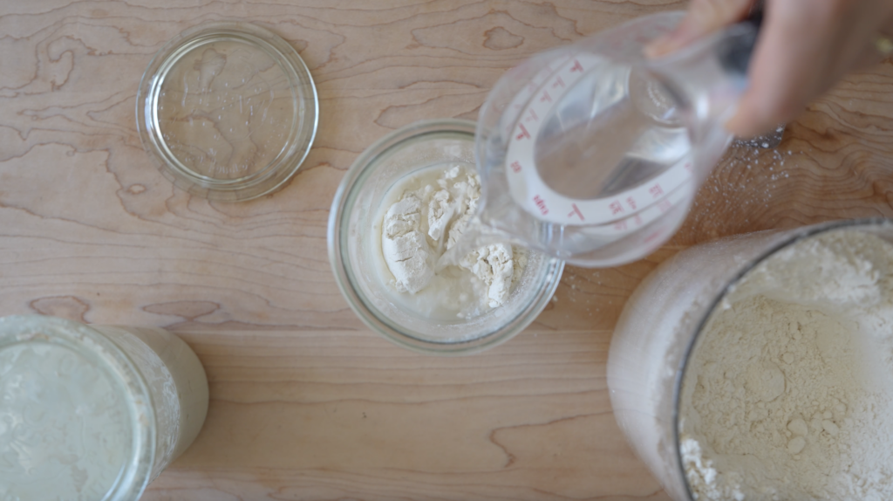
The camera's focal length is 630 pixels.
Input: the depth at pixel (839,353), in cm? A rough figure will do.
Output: The depth of pixel (839,353) is 28 cm.
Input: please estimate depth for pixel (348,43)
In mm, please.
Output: In this image, the depth of pixel (348,43) is roughly 321 mm.
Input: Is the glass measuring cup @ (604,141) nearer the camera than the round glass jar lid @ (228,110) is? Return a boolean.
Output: True
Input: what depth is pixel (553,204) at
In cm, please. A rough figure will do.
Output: The camera sees pixel (553,204) at a depth of 26 cm.
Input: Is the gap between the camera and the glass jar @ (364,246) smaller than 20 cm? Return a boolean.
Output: False
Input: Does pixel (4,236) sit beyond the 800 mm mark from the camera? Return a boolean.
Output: False
